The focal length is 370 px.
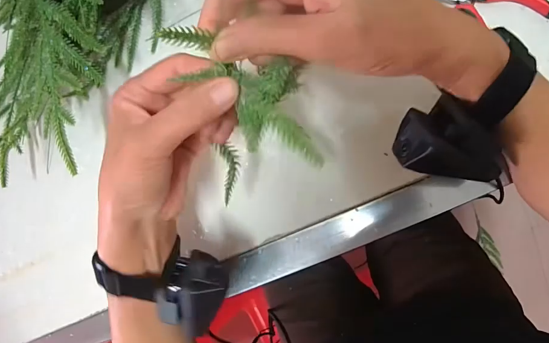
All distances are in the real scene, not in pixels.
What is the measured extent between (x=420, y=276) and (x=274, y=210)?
27.8cm

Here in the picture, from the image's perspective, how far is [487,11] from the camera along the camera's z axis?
0.823 feet

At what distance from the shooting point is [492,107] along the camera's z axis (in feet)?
0.56

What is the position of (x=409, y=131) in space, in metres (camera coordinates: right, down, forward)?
(0.072, -0.023, 0.191)

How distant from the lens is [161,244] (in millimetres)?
232

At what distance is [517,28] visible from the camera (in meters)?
0.25

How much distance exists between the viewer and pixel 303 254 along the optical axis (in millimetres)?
278

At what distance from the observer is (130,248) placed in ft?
0.71

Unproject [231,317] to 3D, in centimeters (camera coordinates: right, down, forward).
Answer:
(-10.6, 33.7, 81.1)

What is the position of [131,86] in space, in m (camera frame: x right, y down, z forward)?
(-0.085, -0.052, 0.204)

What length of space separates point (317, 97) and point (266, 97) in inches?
4.06

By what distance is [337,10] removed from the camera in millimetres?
149

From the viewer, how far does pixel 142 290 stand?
0.24 meters

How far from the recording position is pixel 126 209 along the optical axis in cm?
20.1
